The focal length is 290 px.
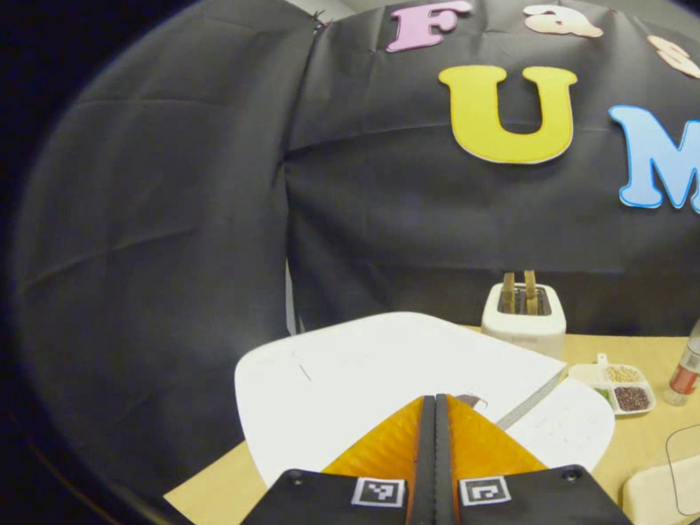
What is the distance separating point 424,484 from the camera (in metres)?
0.06

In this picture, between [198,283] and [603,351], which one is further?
[198,283]

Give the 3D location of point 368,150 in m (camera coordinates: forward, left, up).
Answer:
(0.739, -0.033, 0.352)

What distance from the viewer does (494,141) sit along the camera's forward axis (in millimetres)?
548

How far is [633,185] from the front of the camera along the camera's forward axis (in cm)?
36.8

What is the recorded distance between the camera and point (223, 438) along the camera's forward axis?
0.68 meters

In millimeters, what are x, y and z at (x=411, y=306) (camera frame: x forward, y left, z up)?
(761, -168, -137)

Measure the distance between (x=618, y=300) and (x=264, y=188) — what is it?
3.527ft

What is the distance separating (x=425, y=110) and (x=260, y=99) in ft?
1.84

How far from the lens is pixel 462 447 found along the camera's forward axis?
8.3cm

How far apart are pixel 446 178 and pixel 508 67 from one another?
0.41 meters

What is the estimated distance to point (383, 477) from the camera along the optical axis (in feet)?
0.23

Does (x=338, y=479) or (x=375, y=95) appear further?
(x=375, y=95)

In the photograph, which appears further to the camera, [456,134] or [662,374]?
[456,134]

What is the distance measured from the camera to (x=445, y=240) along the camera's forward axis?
66.5 centimetres

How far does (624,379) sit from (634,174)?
0.52 m

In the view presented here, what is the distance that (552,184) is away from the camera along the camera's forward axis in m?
0.49
